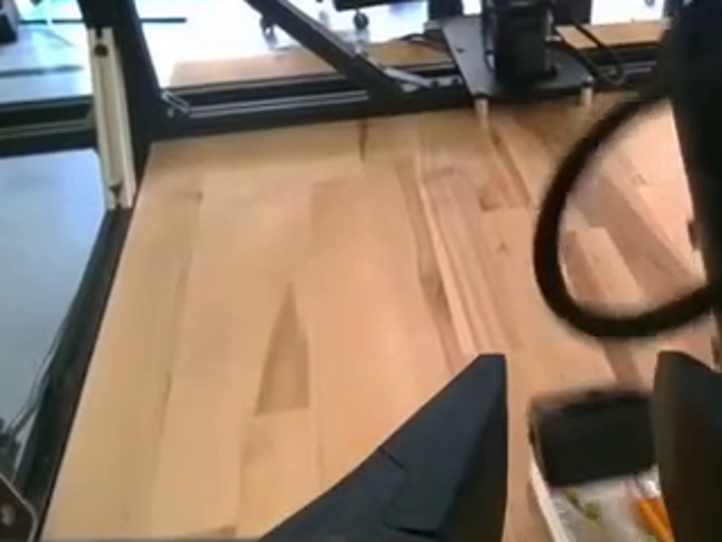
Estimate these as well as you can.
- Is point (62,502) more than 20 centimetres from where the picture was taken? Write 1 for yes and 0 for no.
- 1
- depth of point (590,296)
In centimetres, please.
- About 47.6 centimetres
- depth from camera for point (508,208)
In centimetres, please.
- About 56.7 centimetres
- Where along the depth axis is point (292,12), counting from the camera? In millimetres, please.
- About 668 millimetres
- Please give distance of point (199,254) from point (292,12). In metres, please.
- About 0.246 metres
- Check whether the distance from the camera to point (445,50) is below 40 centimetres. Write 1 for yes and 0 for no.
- 0
